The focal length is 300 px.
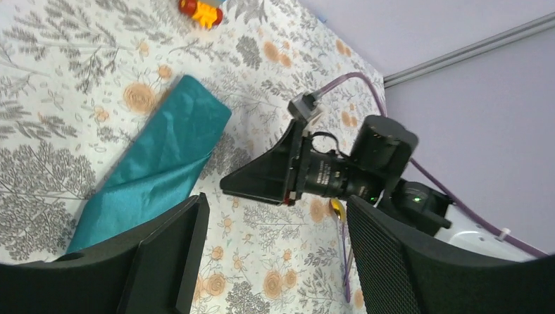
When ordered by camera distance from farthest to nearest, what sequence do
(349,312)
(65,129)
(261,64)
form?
(349,312) > (261,64) > (65,129)

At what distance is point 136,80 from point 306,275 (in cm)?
40.3

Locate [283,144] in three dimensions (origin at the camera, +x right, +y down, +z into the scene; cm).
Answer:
(0.7, -1.5, 36.4)

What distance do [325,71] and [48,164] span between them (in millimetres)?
577

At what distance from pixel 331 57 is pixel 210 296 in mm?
598

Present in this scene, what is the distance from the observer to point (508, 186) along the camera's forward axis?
74.0cm

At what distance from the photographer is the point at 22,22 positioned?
29.7cm

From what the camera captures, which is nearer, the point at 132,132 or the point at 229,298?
the point at 132,132

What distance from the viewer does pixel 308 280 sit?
0.526 m

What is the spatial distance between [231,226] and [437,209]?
27.0 centimetres

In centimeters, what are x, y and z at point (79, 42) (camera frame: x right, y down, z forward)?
(-21.7, -12.6, 33.2)

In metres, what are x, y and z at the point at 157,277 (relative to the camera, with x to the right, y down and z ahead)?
(-0.036, 0.036, 0.089)

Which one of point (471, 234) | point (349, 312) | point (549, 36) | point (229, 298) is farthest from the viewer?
point (549, 36)

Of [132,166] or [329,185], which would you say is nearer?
[132,166]

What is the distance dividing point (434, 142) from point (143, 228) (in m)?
0.933

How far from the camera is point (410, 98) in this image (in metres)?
0.957

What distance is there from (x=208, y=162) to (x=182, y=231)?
32.0 centimetres

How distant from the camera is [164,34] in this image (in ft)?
1.352

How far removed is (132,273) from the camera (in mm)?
74

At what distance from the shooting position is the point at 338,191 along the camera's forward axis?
38.7cm

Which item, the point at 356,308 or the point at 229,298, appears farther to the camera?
the point at 356,308

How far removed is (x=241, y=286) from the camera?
0.423 meters

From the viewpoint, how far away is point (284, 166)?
14.22 inches
